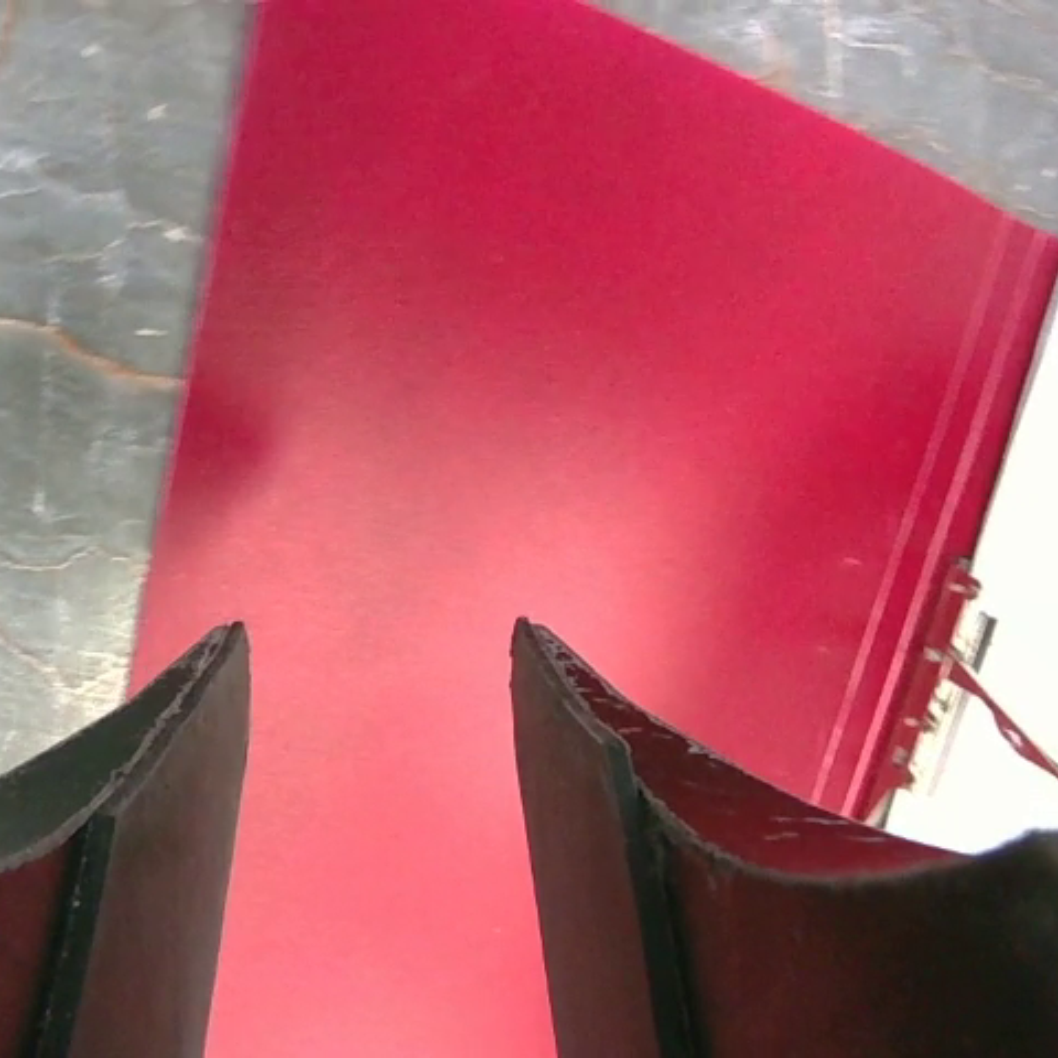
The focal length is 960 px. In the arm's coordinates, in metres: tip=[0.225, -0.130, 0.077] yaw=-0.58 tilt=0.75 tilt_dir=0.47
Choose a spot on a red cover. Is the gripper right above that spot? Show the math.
Red cover: at (545, 331)
Spot straight below the gripper: (249, 548)
Offset right in the image: about 0.073 m
Offset up in the image: about 0.045 m
Image right, in the arm's axes = (cos(yaw), sin(yaw)) = (cos(-0.58), sin(-0.58)) = (0.836, -0.548)
Image up, in the arm's axes = (-sin(yaw), cos(yaw)) = (0.548, 0.836)
Move = offset right * image right + offset up * image up = 0.073 * (0.836, -0.548) + 0.045 * (0.548, 0.836) = (0.086, -0.002) m
New position = tip + move = (0.225, -0.130) + (0.086, -0.002) = (0.311, -0.132) m
Distance to move = sqrt(0.086^2 + (-0.002)^2) = 0.086 m
Lined up (within 0.02 m)? 0.086 >= 0.02, so no
